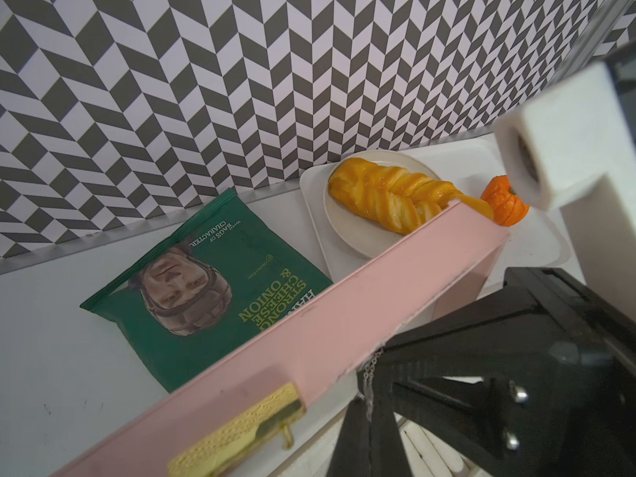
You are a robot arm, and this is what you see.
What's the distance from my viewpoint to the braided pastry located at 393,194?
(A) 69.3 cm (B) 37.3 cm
B

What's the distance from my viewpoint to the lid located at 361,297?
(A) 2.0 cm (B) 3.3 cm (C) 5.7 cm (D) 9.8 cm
D

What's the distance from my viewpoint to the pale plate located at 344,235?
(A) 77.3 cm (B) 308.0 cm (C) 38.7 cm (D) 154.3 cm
C

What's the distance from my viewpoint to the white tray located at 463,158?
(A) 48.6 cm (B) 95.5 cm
A

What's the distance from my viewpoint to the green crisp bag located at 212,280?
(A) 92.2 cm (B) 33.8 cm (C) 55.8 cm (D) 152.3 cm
B

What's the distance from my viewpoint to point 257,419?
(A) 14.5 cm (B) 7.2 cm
B

